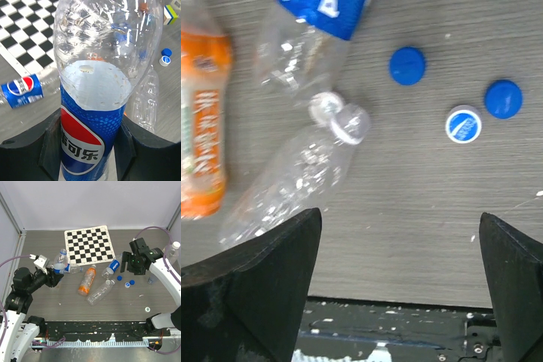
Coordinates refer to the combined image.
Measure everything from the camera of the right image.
Prompt: Should you shift left or right to be lined up with the blue-and-white cap at (463, 125)?
Response: Right.

Prompt: how much further does the gripper need to advance to be level with the blue-and-white cap at (463, 125)
I need it in inches. Round it.
Response: 5 inches.

